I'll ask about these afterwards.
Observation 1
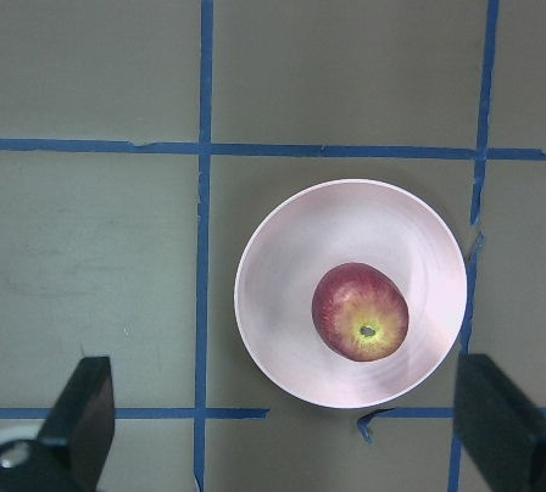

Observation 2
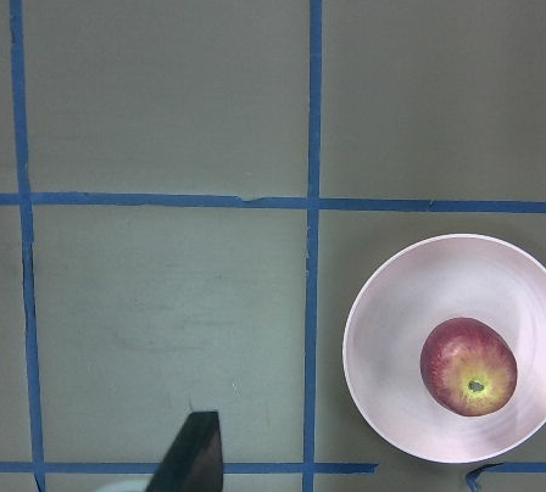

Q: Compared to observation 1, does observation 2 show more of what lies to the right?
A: No.
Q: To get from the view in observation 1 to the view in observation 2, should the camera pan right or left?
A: Left.
